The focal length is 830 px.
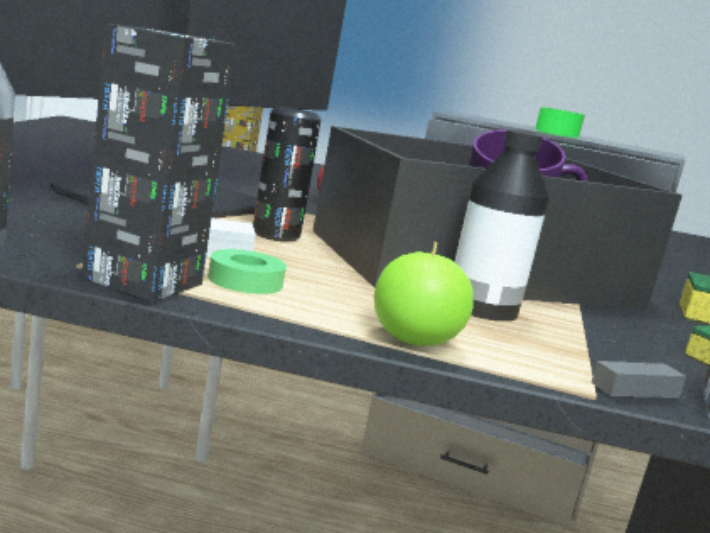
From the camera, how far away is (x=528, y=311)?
787 mm

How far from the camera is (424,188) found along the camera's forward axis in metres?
0.751

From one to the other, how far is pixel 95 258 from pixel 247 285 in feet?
0.409

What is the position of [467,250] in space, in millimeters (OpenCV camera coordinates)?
(97, -14, 733)

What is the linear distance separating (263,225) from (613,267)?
351mm

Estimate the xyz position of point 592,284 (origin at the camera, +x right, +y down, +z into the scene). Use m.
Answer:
(0.232, 0.018, 0.843)

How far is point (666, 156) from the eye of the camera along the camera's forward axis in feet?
5.742

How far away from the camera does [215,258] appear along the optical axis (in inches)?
27.11

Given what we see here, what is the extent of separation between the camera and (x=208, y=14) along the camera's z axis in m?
0.892

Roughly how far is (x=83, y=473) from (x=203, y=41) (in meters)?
1.337

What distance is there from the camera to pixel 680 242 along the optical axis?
4.451 feet

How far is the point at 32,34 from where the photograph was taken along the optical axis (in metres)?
0.744

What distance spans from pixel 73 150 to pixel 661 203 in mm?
790

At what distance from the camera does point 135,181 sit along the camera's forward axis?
598 millimetres

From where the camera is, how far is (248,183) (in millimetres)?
1182

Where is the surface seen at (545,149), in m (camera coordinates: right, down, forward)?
(0.197, -0.122, 0.891)
